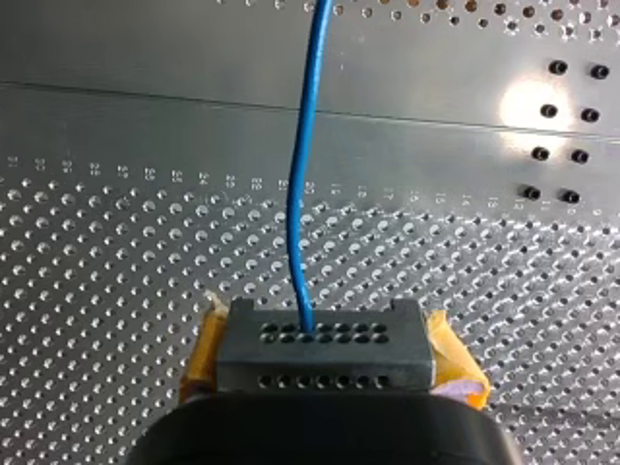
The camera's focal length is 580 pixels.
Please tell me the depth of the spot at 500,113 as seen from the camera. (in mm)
425 millimeters

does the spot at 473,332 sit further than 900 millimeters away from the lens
nope

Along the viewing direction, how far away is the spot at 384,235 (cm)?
45.0 centimeters

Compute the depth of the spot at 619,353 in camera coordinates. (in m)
0.477 meters

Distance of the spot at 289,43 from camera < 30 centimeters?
nope

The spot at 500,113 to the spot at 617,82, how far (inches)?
3.3 inches

